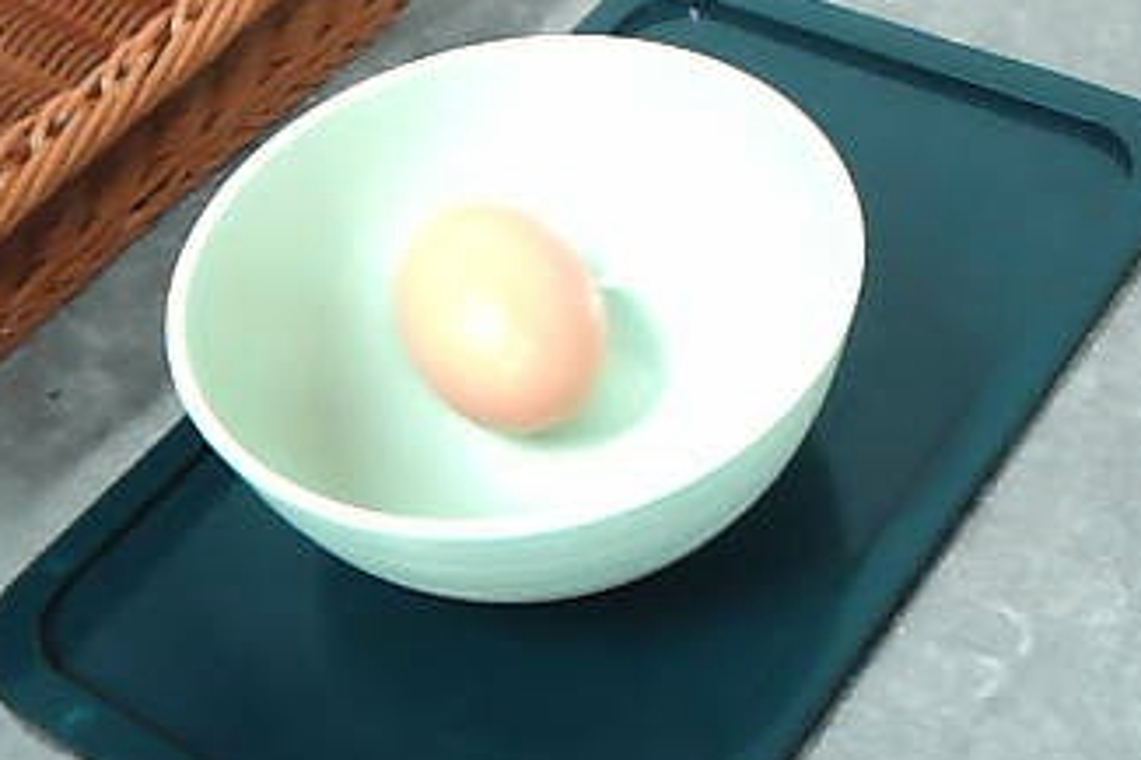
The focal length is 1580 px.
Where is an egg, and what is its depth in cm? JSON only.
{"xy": [502, 320], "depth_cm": 32.6}
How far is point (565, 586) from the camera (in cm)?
28.8
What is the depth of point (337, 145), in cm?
33.2
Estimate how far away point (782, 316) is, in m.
0.323
